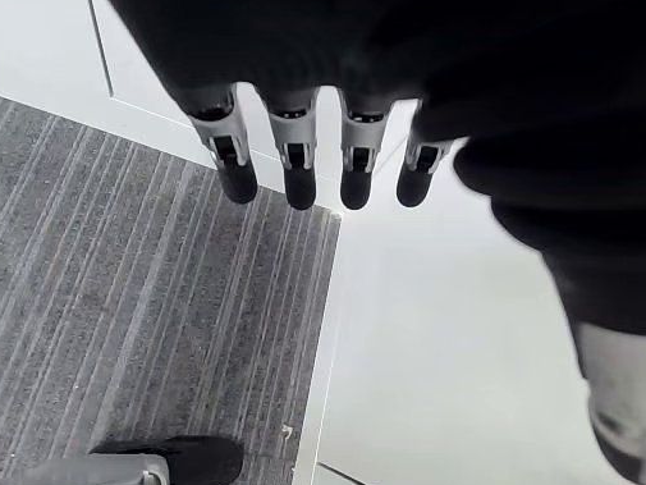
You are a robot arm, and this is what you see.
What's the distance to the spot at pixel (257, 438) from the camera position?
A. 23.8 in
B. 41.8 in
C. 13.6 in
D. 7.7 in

A.

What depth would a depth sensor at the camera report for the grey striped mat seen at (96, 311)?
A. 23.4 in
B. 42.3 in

A.

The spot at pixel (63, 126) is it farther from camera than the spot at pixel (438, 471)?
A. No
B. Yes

B.

